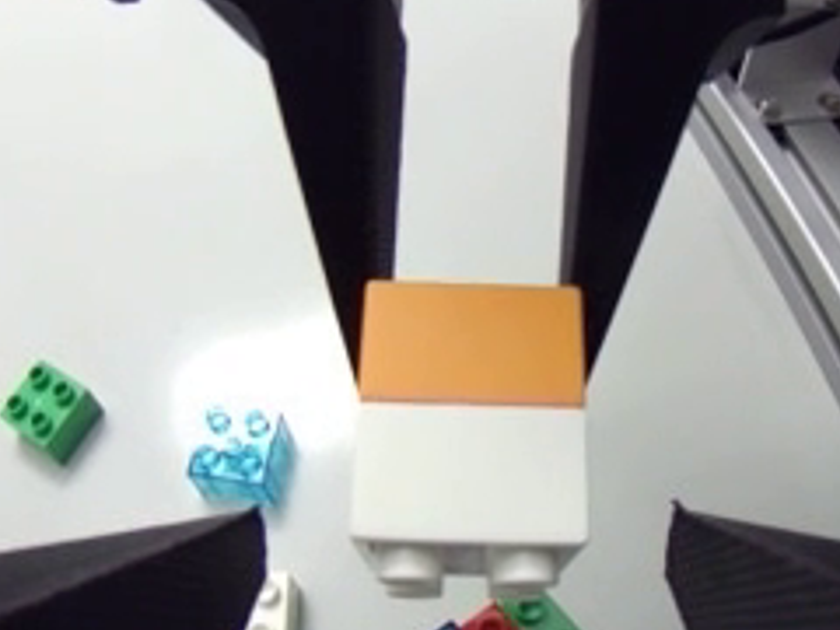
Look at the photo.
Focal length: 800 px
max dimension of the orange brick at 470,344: 3 cm
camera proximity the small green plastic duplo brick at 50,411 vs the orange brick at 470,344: the orange brick
